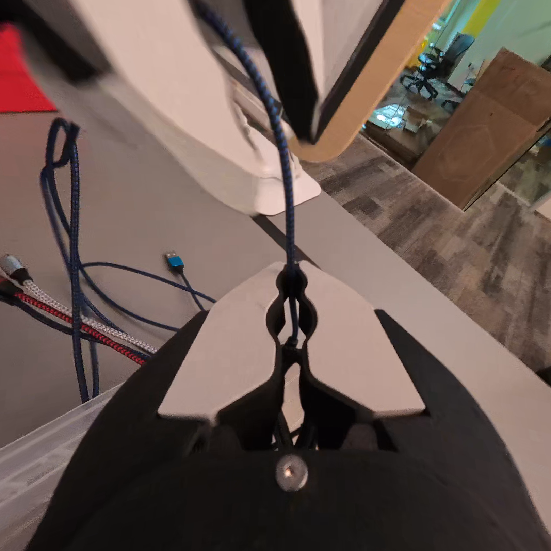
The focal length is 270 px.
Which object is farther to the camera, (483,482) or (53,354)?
(53,354)

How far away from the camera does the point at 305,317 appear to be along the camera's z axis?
104 millimetres

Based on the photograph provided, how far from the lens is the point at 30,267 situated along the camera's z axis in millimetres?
290

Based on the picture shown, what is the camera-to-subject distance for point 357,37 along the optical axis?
0.265 meters

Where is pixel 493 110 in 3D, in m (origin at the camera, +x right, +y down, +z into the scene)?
(1.570, -1.178, 1.872)

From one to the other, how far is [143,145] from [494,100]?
2469mm

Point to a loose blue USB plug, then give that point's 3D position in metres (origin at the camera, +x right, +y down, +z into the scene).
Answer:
[175,262], at (-0.114, -0.014, 0.328)

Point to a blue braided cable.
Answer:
(283,152)

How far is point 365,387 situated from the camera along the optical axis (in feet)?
0.222

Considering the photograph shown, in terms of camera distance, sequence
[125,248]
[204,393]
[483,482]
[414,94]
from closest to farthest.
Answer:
[483,482], [204,393], [125,248], [414,94]

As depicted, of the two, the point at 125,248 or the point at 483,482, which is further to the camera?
the point at 125,248

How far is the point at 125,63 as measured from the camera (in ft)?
0.170

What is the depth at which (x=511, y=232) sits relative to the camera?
2339 millimetres

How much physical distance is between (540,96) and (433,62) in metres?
3.621

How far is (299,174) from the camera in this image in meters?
0.476

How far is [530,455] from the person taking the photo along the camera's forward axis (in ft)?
1.017

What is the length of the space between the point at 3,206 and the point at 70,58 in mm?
374

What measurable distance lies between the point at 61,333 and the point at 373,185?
2.216 m

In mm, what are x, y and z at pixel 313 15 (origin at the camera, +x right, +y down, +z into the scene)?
(12, -80, 86)
